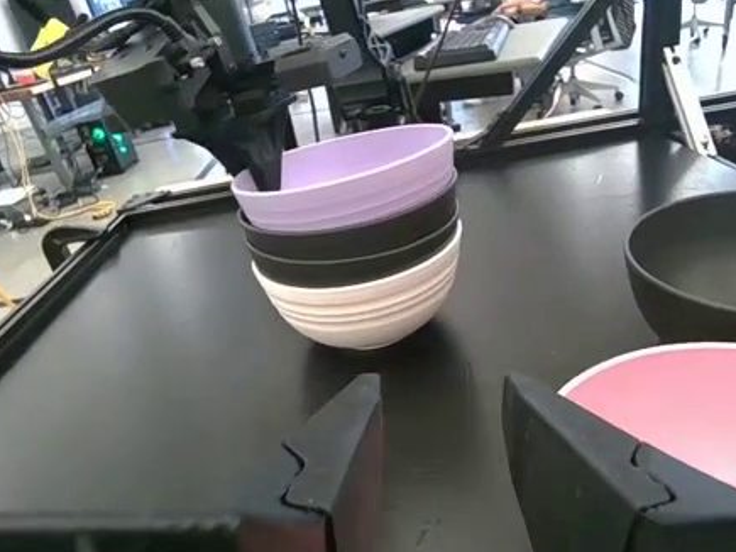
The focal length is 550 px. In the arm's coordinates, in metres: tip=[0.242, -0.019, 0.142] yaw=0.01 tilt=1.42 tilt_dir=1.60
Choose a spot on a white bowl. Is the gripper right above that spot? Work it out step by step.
White bowl: pixel (361, 302)
Where the gripper would land: below the picture
Offset right in the picture ≈ -0.046 m
Offset up in the picture ≈ 0.213 m
Picture right, in the arm's axes = (cos(yaw), sin(yaw)) = (cos(0.01), sin(0.01)) = (1.000, 0.010)
Picture up, in the arm's axes = (-sin(yaw), cos(yaw)) = (-0.010, 1.000)
Move = offset right × picture right + offset up × picture up = -0.046 × (1.000, 0.010) + 0.213 × (-0.010, 1.000) = (-0.048, 0.213) m
New position = tip + move = (0.242, -0.019) + (-0.048, 0.213) = (0.194, 0.194) m
Distance to move = √((-0.048)² + 0.213²) = 0.218 m
Lined up (within 0.02 m)? 0.218 ≥ 0.02, so no
